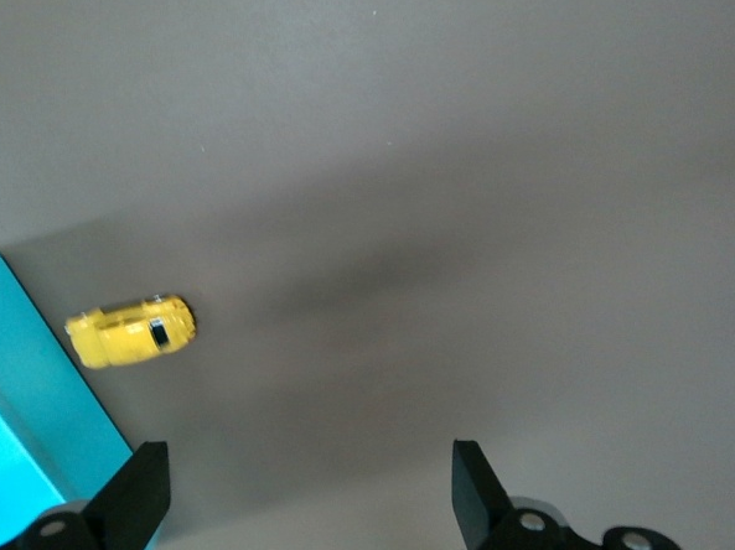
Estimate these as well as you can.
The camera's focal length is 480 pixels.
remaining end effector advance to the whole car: 9 inches.
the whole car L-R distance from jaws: Left by 6 inches.
